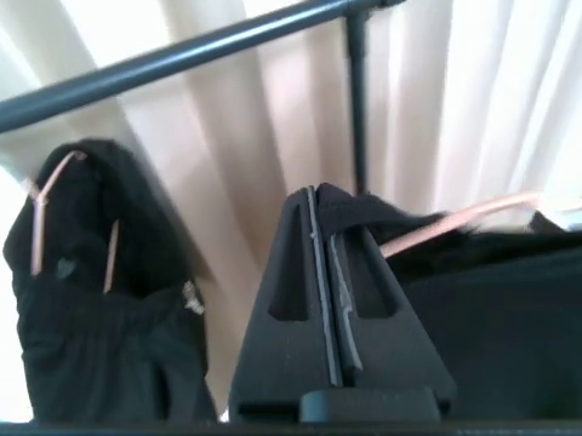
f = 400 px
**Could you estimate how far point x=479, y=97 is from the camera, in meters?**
That's 0.819 meters.

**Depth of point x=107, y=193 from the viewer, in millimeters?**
Close to 478 millimeters.

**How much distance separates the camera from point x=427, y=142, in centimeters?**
84.7 centimeters from the camera.

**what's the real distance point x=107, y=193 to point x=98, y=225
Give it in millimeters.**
~43 millimeters

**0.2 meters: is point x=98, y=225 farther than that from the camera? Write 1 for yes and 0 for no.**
1

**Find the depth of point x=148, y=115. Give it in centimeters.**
Approximately 59.3 centimeters.

